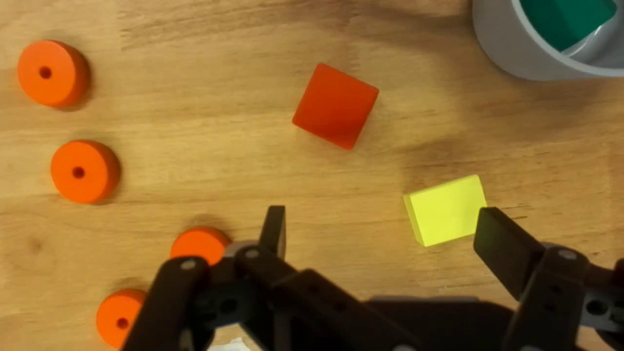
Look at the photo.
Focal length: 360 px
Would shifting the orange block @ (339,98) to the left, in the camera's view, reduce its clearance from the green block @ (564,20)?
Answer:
no
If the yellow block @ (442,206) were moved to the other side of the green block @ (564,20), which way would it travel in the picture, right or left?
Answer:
right
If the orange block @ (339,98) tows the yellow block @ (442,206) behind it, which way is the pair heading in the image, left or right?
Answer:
left
